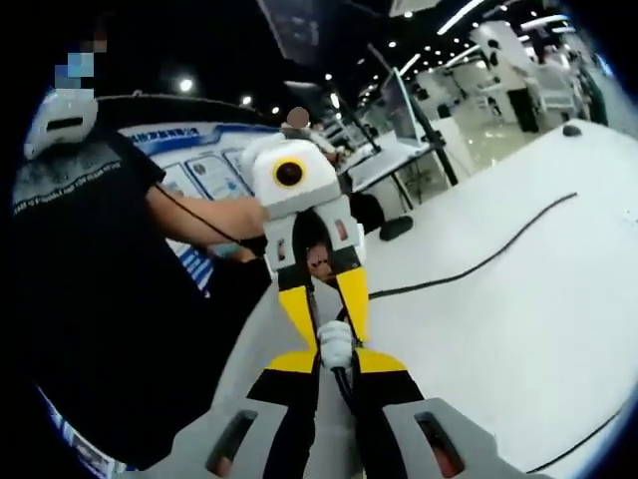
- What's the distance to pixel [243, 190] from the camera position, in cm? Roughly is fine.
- approx. 240 cm
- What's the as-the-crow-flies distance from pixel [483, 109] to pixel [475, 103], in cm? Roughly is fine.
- approx. 38 cm
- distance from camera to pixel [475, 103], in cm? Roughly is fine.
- approx. 300 cm
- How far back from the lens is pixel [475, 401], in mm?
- approx. 144 mm
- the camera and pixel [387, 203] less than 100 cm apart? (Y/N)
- N
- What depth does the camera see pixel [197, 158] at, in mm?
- approx. 1907 mm
